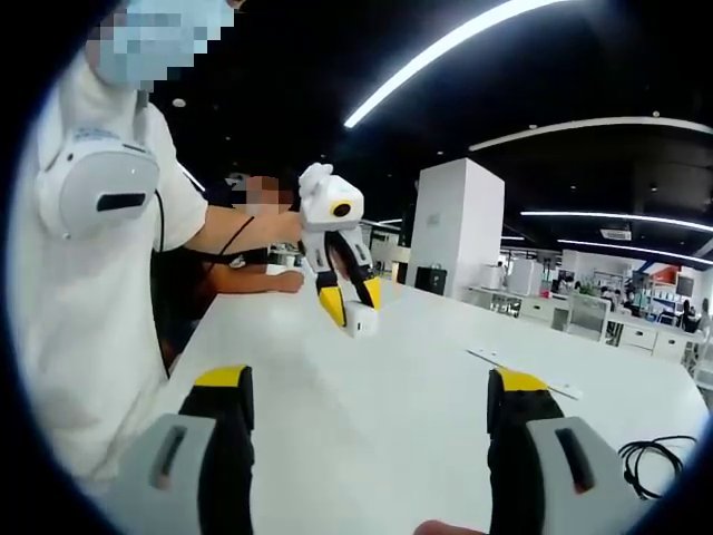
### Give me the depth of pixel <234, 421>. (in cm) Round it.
6 cm.

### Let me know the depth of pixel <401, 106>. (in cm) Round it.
232 cm.

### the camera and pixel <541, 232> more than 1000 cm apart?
No.

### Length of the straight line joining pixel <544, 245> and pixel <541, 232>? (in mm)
363 mm.

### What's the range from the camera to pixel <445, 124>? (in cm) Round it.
248 cm.

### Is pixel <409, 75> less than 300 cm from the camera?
Yes.

